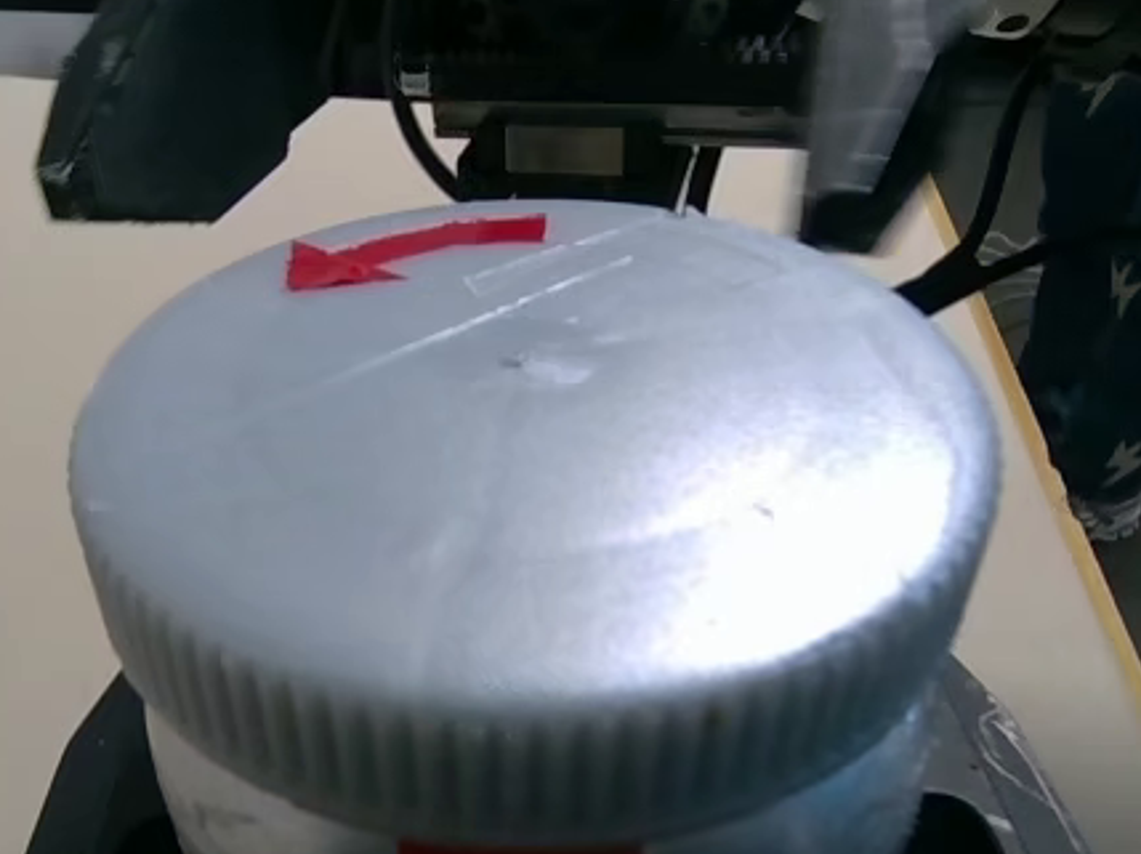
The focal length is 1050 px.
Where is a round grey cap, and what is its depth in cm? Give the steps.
Pixel: (573, 538)
Opposite edges: (78, 524), (990, 524)
Apparent size = 990 - 78 = 912 px
Real size ≈ 5.6 cm
Depth = focal length * real size / apparent size = 1050 * 5.6 / 912 = 6.4 cm
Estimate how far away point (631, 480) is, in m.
0.06
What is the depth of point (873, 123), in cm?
11.3
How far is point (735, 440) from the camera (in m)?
0.07
